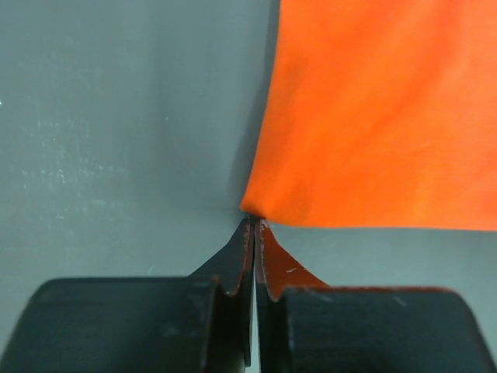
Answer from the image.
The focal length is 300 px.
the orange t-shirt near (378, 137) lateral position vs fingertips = 5.8cm right
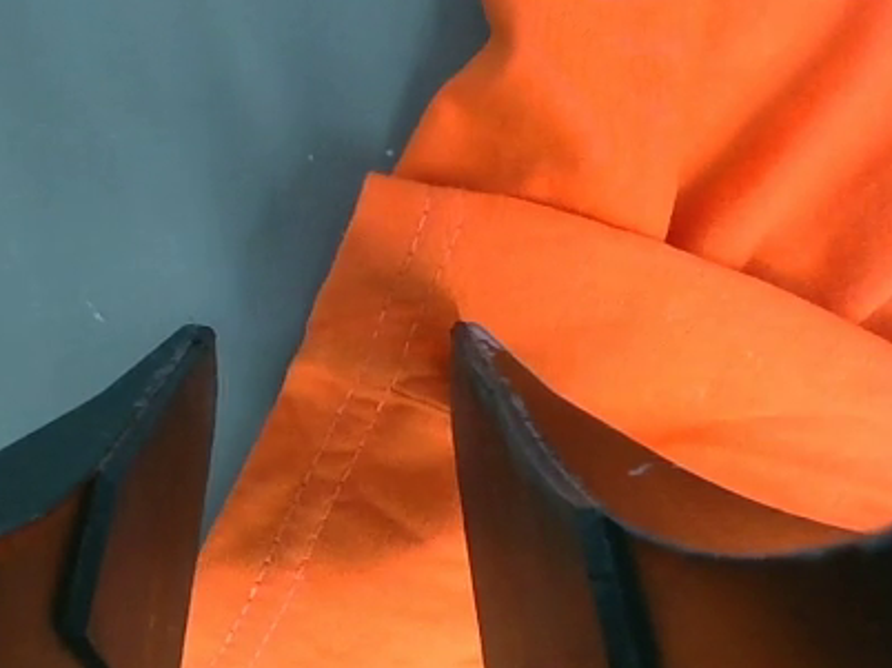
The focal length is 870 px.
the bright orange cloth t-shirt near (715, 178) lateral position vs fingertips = 6.9cm right
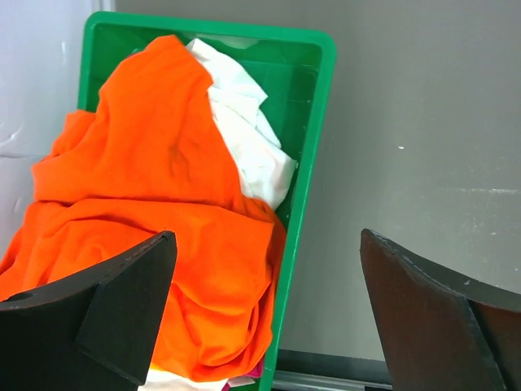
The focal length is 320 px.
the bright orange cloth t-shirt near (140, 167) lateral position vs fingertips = 9.8cm left
